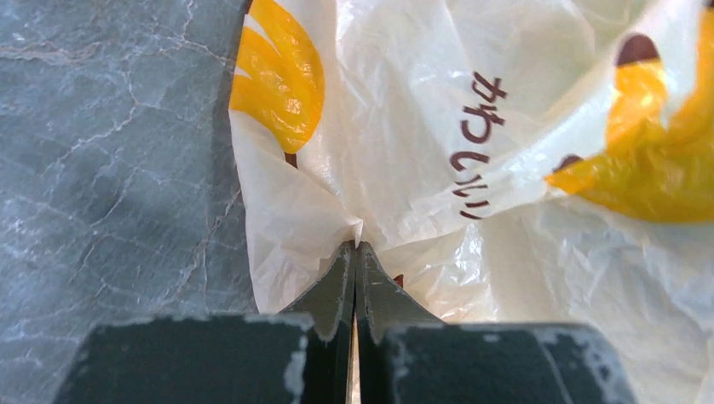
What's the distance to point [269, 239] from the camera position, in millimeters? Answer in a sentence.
The distance from the camera to point [269, 239] is 140 millimeters.
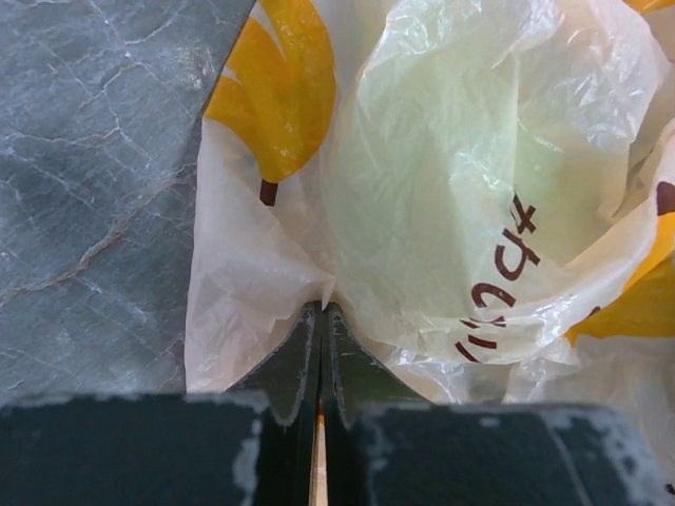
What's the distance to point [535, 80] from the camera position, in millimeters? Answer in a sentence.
The distance from the camera to point [535, 80] is 136 millimeters.
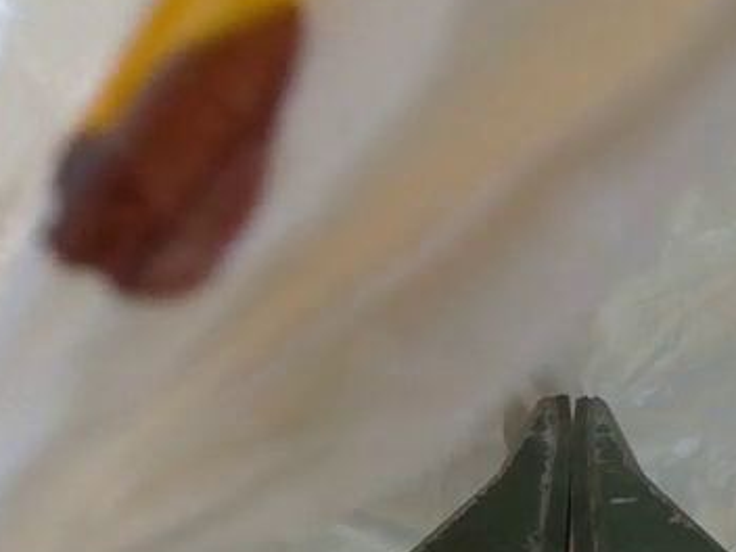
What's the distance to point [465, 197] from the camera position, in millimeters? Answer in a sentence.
The distance from the camera to point [465, 197] is 181 millimeters.
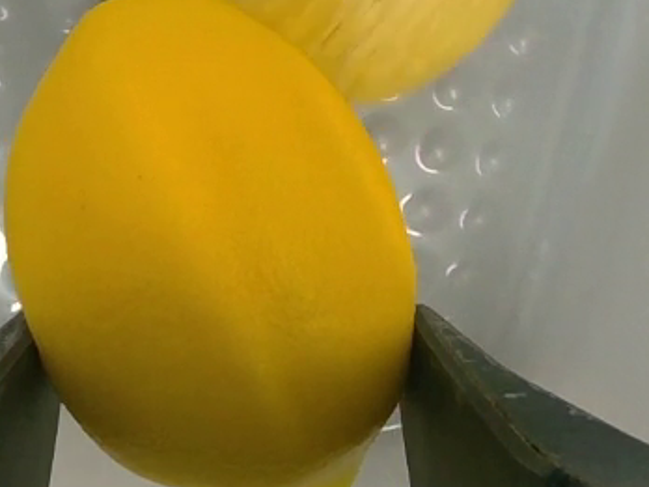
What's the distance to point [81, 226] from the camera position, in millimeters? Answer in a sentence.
The distance from the camera to point [81, 226] is 112 millimeters.
